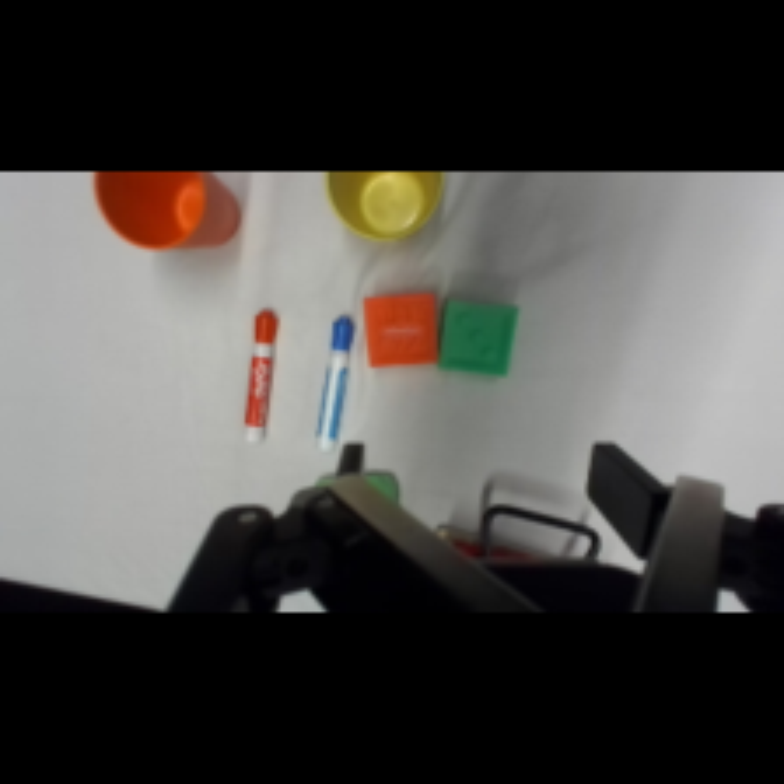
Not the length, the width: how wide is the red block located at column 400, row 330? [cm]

roughly 5.4 centimetres

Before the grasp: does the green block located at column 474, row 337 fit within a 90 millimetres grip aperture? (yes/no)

Yes

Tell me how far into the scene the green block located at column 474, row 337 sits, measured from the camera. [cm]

I'd say 33.9 centimetres.

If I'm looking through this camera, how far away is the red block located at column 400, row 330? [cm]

That's 34.4 centimetres.

